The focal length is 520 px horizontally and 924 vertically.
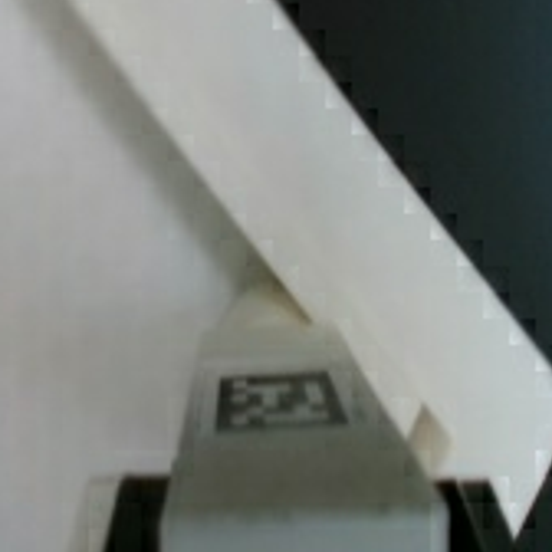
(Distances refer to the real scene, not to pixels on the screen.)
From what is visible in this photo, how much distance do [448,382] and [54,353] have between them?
0.343 ft

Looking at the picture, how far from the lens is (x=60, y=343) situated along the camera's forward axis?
5.69 inches

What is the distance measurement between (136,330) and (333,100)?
0.219 ft

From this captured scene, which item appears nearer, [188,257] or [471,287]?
[471,287]

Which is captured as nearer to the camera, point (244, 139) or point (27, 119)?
point (244, 139)

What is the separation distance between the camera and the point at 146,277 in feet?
0.465

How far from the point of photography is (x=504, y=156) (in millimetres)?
140

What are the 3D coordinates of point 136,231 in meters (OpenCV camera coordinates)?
(-0.038, -0.007, 0.140)

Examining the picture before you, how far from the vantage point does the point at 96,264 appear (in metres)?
0.142

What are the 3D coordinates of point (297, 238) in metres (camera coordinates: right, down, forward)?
(0.005, -0.005, 0.117)

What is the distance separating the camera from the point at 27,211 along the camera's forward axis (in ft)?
0.461

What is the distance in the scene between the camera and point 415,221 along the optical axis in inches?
4.58

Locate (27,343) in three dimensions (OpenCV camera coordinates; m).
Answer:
(-0.070, 0.011, 0.145)

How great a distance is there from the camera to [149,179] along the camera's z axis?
0.455 ft

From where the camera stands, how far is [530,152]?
14.0cm

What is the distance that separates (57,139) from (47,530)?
6.4 cm

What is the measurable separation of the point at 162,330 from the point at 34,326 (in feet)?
0.120

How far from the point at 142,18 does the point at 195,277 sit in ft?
0.146

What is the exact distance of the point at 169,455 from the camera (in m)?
0.147

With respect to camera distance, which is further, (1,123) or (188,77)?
(1,123)

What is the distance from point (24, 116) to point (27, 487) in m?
0.060
